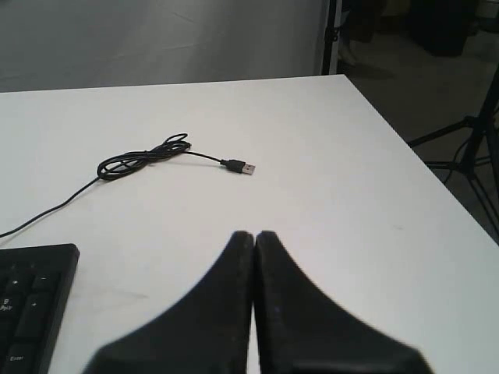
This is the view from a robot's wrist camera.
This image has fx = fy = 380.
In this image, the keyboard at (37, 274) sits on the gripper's left.
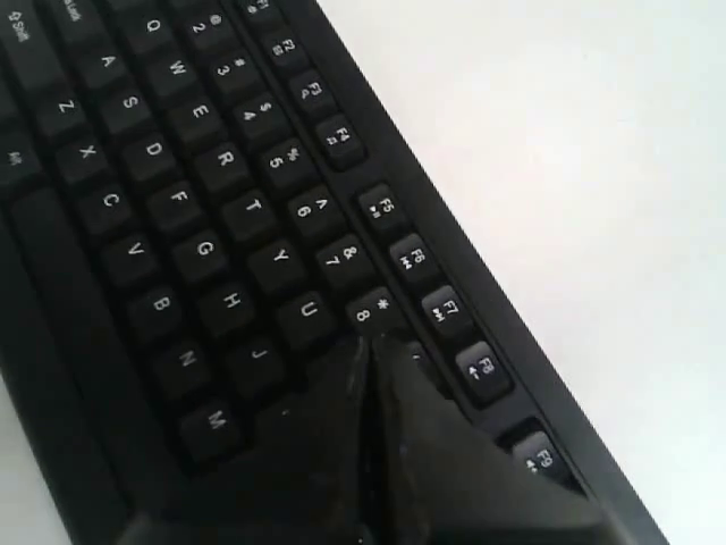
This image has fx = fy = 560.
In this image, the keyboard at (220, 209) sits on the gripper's left.
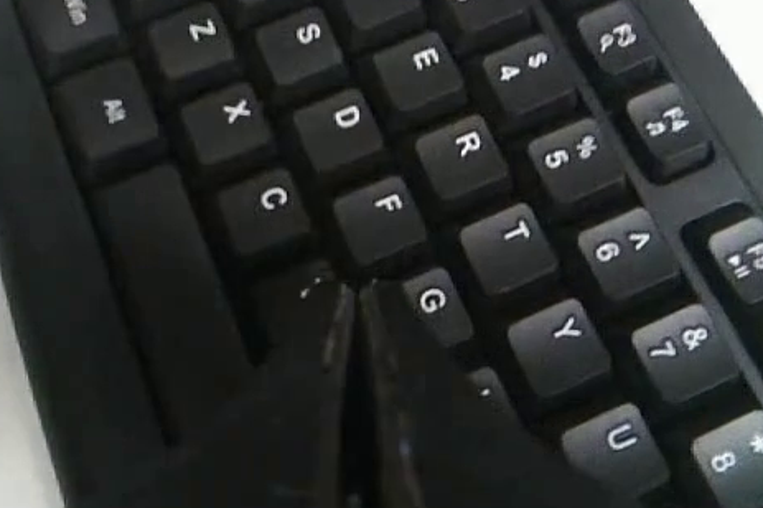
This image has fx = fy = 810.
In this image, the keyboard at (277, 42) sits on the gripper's left.
